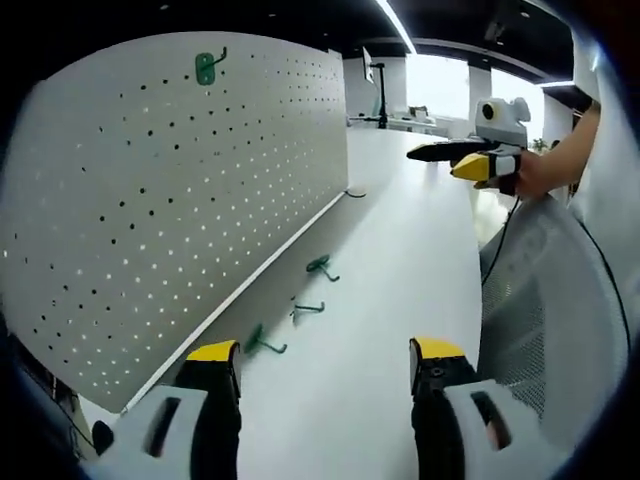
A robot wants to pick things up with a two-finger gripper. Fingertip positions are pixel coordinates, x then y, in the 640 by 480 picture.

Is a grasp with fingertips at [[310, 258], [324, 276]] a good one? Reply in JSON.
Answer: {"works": true}

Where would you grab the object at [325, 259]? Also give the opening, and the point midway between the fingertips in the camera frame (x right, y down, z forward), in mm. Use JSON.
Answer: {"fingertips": [[300, 275], [335, 257]], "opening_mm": 68, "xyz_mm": [-8, 36, 340]}

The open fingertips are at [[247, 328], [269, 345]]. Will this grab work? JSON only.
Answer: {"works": true}

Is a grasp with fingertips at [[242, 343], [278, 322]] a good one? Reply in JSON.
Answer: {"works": false, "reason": "slips"}

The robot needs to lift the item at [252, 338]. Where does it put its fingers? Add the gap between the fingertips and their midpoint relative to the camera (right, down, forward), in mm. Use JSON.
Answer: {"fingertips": [[246, 333], [263, 347]], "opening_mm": 33, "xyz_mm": [-86, 122, 239]}

